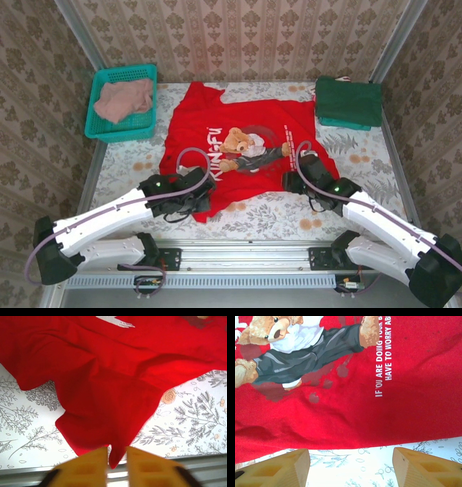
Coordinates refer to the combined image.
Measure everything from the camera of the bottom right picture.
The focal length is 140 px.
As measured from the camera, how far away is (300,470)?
7.9 cm

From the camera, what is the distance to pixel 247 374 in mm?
247

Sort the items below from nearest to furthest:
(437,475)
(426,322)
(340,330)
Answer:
(437,475)
(426,322)
(340,330)

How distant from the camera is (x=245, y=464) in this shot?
8.44 inches

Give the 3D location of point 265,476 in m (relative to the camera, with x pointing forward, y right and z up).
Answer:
(0.061, -0.037, -0.033)

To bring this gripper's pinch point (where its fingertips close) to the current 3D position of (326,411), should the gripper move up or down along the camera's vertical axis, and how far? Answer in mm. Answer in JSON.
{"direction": "up", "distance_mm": 21}

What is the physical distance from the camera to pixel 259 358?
9.66 inches

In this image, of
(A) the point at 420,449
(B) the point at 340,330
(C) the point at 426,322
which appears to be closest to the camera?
(A) the point at 420,449

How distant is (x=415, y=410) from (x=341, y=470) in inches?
4.94

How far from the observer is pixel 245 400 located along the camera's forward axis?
0.23 m

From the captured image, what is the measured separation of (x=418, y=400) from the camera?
0.18m

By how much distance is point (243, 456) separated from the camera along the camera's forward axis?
0.678 feet

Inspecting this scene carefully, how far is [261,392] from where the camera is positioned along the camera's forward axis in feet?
0.74

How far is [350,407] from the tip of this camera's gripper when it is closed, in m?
0.10

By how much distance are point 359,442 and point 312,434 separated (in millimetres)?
65

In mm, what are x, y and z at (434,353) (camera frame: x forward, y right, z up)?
(188, 116, 66)

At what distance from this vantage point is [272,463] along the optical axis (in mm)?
71

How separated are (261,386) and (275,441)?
0.10 meters

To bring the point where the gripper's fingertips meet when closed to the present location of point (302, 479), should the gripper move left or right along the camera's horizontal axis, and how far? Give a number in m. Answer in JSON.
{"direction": "left", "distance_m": 0.030}

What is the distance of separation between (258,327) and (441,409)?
344 mm

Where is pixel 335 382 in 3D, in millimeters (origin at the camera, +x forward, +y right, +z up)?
(207, -21, 28)

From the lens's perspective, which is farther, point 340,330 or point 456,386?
point 340,330

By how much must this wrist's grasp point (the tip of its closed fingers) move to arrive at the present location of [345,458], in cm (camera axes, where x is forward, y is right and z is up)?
(9.5, -0.7, -4.1)

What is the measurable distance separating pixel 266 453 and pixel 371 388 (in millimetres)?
181

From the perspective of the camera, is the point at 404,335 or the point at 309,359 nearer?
the point at 404,335

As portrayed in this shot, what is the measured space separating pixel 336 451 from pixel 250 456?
132 mm

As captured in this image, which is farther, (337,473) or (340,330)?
(340,330)
